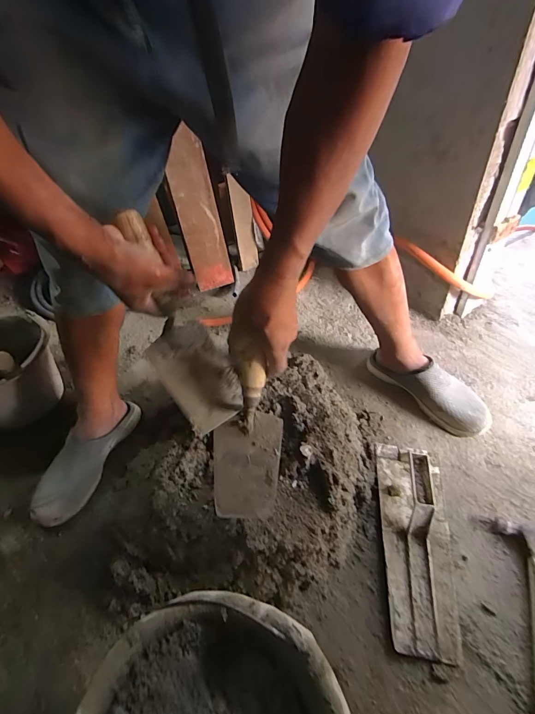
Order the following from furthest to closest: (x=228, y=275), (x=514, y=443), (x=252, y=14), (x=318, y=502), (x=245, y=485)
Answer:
(x=228, y=275) → (x=514, y=443) → (x=318, y=502) → (x=245, y=485) → (x=252, y=14)

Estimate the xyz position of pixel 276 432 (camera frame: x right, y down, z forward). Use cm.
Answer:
(1.3, 10.5, 50.4)

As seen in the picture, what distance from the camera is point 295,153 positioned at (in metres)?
0.345

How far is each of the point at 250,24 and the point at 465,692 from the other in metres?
0.803

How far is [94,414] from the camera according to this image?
2.140 ft

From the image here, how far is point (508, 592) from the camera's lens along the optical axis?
0.497m

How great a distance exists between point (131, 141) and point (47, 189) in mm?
150

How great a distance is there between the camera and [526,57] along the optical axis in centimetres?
52.9

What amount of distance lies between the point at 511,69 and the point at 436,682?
0.848 m

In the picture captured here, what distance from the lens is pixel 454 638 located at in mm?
468

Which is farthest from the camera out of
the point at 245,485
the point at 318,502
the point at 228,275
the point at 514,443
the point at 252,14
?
the point at 228,275

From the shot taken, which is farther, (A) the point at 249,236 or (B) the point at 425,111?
(A) the point at 249,236

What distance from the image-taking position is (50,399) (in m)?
0.799

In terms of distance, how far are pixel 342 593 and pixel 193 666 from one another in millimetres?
234

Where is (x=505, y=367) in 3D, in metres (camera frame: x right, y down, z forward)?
(0.511, 0.022, 0.769)

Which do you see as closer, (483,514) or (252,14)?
(252,14)

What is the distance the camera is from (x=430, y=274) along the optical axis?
2.708 ft

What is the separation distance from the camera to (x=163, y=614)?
15.00 inches

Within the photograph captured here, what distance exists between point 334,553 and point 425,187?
0.694 metres

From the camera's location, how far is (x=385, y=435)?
2.251ft

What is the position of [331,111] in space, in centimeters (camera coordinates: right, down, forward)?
(5.5, -21.2, 31.0)

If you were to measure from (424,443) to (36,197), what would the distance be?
2.246 ft
